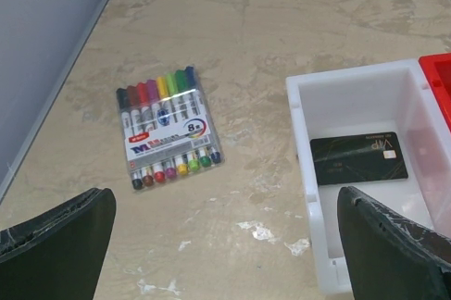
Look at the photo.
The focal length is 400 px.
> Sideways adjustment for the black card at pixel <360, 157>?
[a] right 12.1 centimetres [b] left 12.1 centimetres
a
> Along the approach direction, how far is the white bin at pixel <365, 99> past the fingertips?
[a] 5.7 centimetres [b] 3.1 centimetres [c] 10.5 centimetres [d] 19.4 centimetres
d
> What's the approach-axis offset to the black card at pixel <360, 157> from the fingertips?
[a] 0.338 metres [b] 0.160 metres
b
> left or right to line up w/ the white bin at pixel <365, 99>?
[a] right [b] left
a
